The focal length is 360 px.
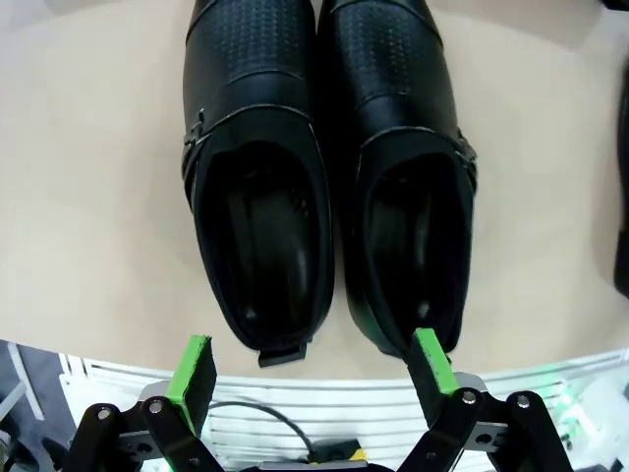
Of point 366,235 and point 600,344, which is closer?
point 366,235

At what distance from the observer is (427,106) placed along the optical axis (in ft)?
0.523

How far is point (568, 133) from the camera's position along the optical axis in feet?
0.804

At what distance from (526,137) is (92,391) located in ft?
1.984

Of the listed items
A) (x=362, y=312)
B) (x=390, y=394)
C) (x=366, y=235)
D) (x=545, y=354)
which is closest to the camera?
(x=366, y=235)

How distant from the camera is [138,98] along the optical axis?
0.219m

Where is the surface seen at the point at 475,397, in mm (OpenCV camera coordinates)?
(47, 45, 90)

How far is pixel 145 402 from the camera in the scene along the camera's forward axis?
91 millimetres

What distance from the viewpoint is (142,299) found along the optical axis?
25.5 cm

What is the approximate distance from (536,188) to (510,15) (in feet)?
0.483

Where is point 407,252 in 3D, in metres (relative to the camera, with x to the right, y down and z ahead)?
(0.057, 0.007, 0.211)

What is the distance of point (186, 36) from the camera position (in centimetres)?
19.5

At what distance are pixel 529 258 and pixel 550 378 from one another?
0.373 metres

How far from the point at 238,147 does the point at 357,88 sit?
71mm

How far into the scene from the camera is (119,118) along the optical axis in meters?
0.221

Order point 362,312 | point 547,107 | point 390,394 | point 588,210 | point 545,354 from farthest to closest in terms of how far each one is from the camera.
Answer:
point 390,394 → point 545,354 → point 588,210 → point 547,107 → point 362,312

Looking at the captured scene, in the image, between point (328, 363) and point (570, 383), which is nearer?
point (328, 363)

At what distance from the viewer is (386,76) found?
0.538ft

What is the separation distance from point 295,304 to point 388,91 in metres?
0.114

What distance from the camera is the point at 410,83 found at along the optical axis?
0.164 m

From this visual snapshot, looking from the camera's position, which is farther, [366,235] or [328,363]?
[328,363]

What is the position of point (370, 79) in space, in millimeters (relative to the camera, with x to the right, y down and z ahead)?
(28, -81, 165)
